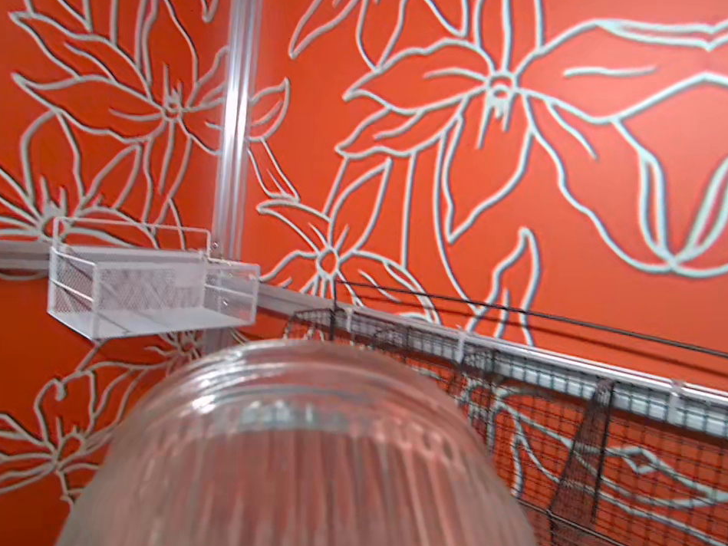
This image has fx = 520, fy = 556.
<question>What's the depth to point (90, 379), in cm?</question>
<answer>~71.9cm</answer>
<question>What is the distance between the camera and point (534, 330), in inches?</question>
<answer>~22.1in</answer>
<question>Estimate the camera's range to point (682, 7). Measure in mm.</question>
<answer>~491mm</answer>
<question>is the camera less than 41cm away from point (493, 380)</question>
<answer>No</answer>
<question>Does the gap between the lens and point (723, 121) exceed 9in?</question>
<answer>Yes</answer>
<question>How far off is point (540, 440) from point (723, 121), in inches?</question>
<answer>~12.3in</answer>
